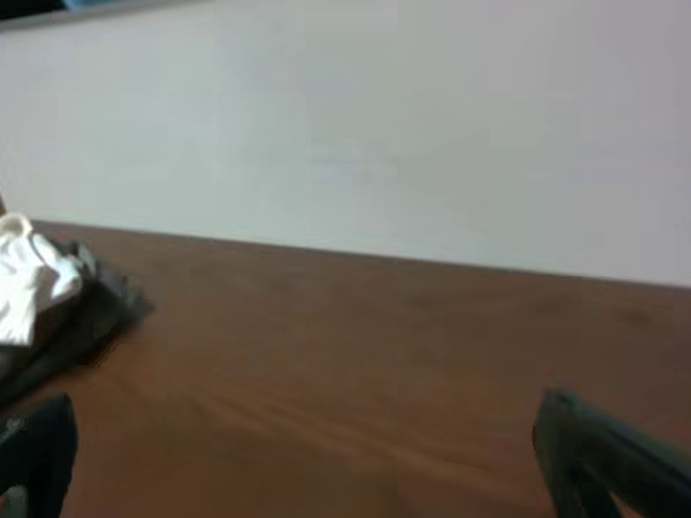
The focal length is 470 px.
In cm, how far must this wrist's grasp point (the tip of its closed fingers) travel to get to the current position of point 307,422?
32.5

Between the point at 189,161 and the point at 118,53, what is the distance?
0.617ft

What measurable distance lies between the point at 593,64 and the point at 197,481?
536 mm

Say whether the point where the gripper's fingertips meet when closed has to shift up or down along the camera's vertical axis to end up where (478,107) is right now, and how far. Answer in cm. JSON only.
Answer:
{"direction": "up", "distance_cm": 20.7}

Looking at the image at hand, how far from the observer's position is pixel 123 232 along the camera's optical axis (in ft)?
2.687

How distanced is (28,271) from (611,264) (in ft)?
2.109

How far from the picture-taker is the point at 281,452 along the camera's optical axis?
0.373 m

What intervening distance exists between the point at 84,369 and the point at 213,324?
0.146 meters

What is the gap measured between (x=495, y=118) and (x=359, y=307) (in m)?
0.265

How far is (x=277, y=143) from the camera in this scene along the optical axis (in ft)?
2.126

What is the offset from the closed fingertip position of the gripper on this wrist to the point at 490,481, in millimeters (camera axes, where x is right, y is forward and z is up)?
(112, 251, -125)

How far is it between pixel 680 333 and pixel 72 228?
3.105 ft

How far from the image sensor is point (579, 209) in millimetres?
561

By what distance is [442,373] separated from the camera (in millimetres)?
451

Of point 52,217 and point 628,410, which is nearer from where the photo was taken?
point 628,410

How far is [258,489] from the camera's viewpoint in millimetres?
342

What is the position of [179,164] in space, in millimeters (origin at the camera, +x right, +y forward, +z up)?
(-265, 721, 150)

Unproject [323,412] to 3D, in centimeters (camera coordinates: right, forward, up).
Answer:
(-2.0, 41.0, -13.5)

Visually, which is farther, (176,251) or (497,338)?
(176,251)

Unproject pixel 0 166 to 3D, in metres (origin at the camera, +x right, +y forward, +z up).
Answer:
(-0.699, 0.878, 0.189)

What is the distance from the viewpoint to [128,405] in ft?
1.399

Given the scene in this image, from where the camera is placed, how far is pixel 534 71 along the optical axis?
1.676ft

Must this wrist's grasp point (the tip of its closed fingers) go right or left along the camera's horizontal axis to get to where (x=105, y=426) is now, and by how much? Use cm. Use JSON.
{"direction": "left", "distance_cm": 20.7}

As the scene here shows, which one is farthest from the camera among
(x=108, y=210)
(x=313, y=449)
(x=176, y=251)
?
(x=108, y=210)

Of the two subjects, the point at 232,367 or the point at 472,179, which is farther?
the point at 472,179

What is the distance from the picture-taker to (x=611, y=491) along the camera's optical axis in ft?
0.256

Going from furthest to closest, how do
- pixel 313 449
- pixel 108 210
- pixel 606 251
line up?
pixel 108 210
pixel 606 251
pixel 313 449
